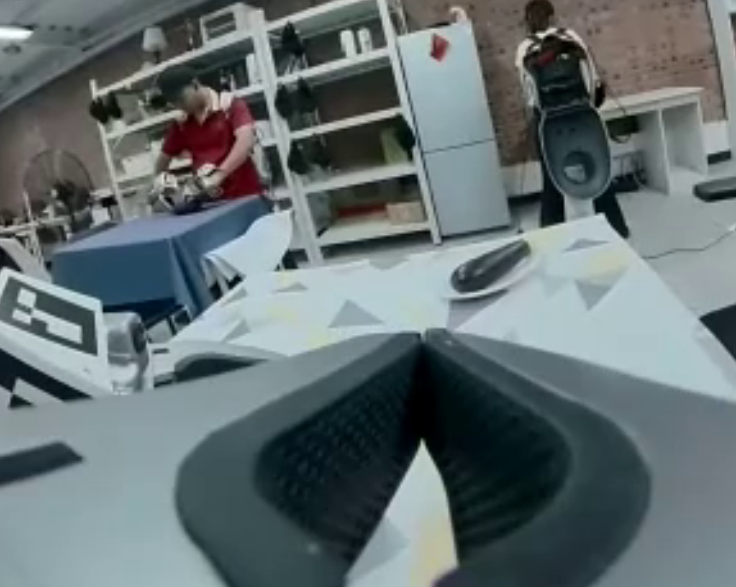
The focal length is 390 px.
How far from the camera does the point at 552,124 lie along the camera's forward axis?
5.009 ft

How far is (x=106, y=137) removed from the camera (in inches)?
125.91

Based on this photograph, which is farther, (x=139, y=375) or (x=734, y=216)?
(x=734, y=216)

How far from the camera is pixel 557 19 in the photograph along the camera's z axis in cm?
225.9

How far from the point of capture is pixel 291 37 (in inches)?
89.45

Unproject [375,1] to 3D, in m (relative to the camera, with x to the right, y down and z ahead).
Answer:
(0.002, -1.949, 2.126)

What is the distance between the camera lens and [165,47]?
281.9 cm

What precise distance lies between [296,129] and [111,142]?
6.860 ft

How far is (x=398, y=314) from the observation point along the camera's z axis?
0.56 metres

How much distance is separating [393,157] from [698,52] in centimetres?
273.4

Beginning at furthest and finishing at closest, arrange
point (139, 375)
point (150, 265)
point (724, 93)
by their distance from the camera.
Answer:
point (724, 93)
point (150, 265)
point (139, 375)

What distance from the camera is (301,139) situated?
271.2 cm

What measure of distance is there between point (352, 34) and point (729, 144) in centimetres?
327.5

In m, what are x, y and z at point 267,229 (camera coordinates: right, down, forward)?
(-0.396, -0.237, 1.531)

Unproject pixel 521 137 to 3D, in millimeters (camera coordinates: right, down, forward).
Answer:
(1255, -1213, 2806)

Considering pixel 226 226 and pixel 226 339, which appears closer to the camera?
pixel 226 339

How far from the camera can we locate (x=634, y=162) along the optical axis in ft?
8.29

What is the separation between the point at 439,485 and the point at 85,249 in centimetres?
160.2

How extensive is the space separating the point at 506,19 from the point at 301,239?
2.42 m

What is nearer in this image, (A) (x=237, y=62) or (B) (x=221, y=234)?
(B) (x=221, y=234)

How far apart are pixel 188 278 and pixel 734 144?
383.9 cm

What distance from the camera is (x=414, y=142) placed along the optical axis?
242.8 cm

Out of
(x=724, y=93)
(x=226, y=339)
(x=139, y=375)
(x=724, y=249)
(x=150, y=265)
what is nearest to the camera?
(x=139, y=375)
